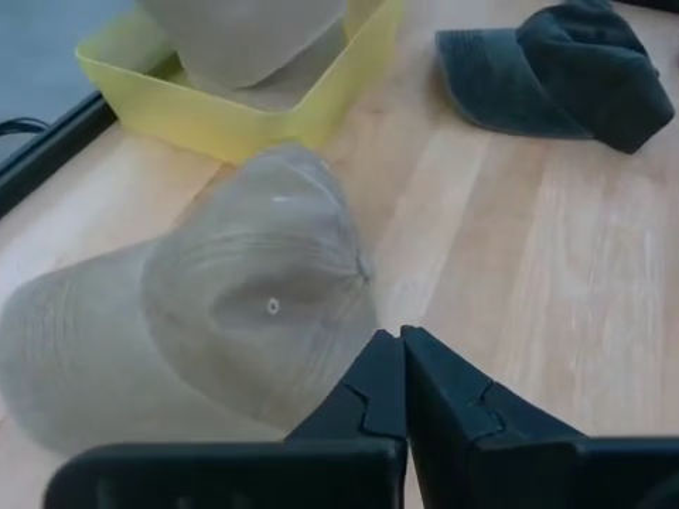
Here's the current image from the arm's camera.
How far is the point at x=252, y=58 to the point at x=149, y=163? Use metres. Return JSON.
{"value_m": 0.117}
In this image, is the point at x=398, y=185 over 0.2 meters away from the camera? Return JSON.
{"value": true}
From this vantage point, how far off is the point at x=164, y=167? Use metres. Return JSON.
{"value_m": 0.365}
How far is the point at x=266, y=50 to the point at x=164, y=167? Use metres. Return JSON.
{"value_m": 0.120}
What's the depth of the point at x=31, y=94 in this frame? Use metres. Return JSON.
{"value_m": 1.817}
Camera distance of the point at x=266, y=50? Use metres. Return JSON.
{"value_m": 0.337}
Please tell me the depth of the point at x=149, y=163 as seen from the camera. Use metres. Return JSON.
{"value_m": 0.369}
